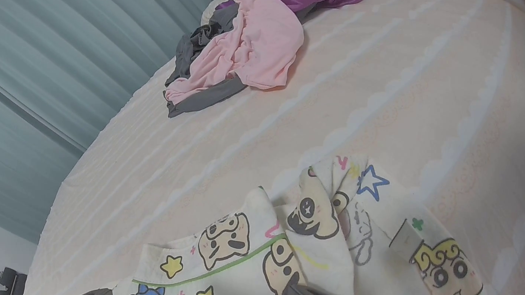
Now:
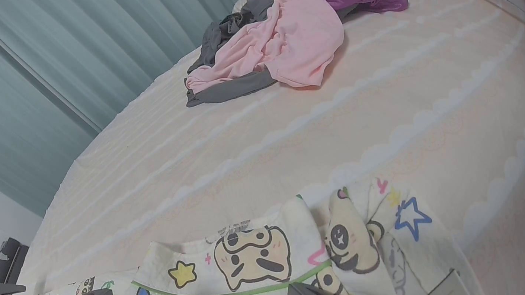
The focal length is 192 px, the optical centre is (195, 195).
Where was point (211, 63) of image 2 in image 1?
[187, 75]
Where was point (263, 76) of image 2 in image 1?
[235, 82]
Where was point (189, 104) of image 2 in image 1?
[170, 115]
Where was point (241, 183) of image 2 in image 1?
[225, 179]
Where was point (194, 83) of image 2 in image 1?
[173, 95]
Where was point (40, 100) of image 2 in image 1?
[22, 125]
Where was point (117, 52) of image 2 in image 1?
[93, 71]
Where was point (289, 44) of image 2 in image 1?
[255, 51]
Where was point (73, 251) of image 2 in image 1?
[76, 267]
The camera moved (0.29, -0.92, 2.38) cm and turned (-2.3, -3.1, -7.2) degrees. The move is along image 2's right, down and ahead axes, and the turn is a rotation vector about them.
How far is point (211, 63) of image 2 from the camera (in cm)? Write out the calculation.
Same point in image 1: (187, 75)
Lens distortion: too large to triangulate
Estimated depth ≈ 36.7 cm
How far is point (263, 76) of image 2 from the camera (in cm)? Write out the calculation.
Same point in image 1: (235, 82)
Lens distortion: too large to triangulate
Estimated depth ≈ 22.6 cm
